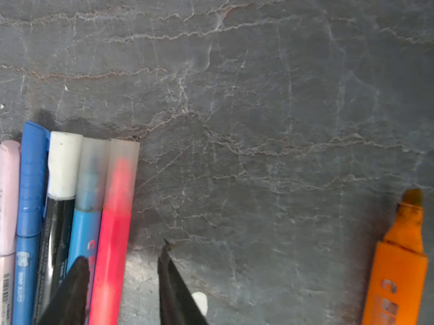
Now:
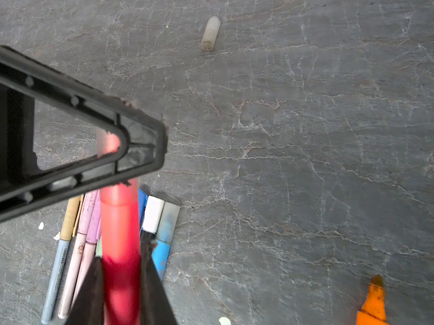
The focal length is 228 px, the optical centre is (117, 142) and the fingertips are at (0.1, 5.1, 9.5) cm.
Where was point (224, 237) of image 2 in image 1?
[191, 176]
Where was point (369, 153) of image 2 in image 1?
out of view
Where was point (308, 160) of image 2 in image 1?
[323, 19]
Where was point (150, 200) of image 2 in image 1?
[55, 141]
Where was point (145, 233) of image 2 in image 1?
[54, 203]
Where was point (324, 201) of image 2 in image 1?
[343, 88]
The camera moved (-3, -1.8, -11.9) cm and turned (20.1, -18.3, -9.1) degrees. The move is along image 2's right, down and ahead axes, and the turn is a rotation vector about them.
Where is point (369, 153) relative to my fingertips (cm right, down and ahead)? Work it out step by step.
Match in image 1: out of view, so can't triangulate
Depth by eye ≈ 18.8 cm
Right of the camera = (x - centre x) × depth / focal length = (369 - 117) × 18.8 / 228 = 20.8 cm
Down from the camera = (y - centre y) × depth / focal length = (153 - 142) × 18.8 / 228 = 0.9 cm
From the fingertips = (right, down, depth) - fingertips = (20.8, 0.9, 18.8) - (0.1, 5.1, 9.5) = (20.7, -4.2, 9.3) cm
Between the fingers? no
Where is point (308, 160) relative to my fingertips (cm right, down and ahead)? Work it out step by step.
Match in image 1: (323, 19)
Lens distortion: small
Without the rotation = (323, 19) rotated by (-20.1, 18.3, 9.1) degrees = (490, 127)
Disparity in x = 490 - 308 = 182 px
Pixels from centre = 490 - 117 = 373 px
Depth = (focal length × move right - pixels from centre × move ahead) / disparity = (228 × (-3) - 373 × (-11.9)) / 182 = (-684 - (-4438.7)) / 182 = 3754.7 / 182 = 20.6 cm
Right of the camera = (x - centre x) × depth / focal length = (308 - 117) × 20.6 / 228 = 17.3 cm
Down from the camera = (y - centre y) × depth / focal length = (160 - 142) × 20.6 / 228 = 1.6 cm
From the fingertips = (right, down, depth) - fingertips = (17.3, 1.6, 20.6) - (0.1, 5.1, 9.5) = (17.2, -3.5, 11.1) cm
Between the fingers? no
